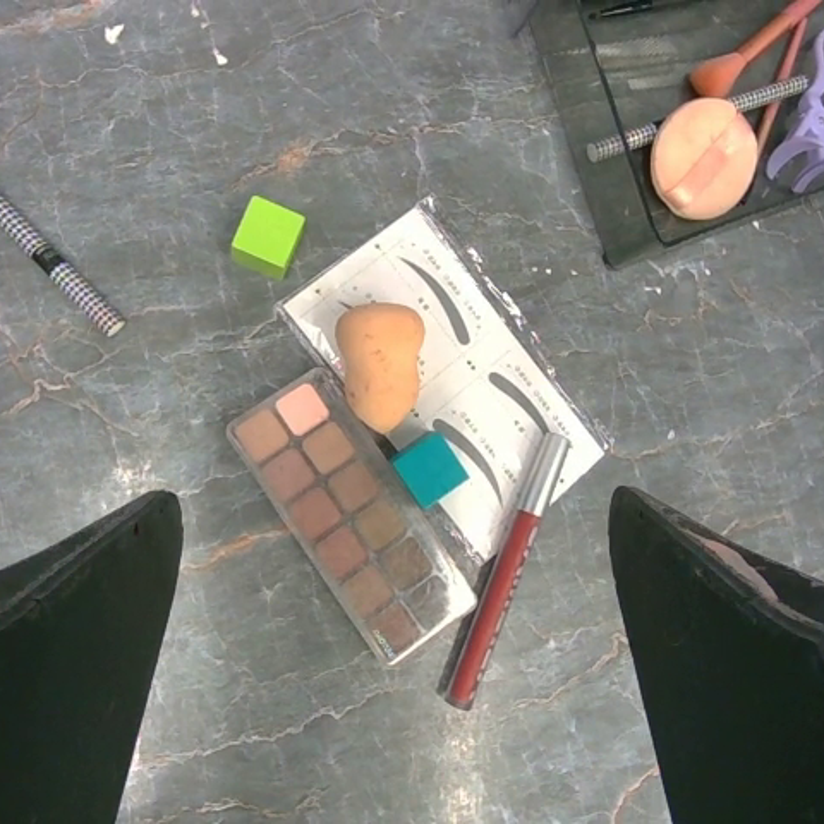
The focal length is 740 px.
**Split the photo with one vertical cut so the green cube seen at (266, 234) and the teal cube seen at (428, 467) land in different parts: is the teal cube seen at (428, 467) in the left or right part?**
right

**To crop this photo so the brown eyeshadow palette is cut out but the checkered pencil seen at (6, 215) stays in, which side should be trimmed: right or left?**
right

**Suppose the gripper picks items starting from the bottom of the frame and working up. Which of the white eyebrow card seen at (469, 387) or the brown eyeshadow palette does it pick second?**
the white eyebrow card

**If the photo were rotated 90 degrees counterclockwise, would the peach sponge appear below or above the red lip pencil seen at (503, 575)?**
below

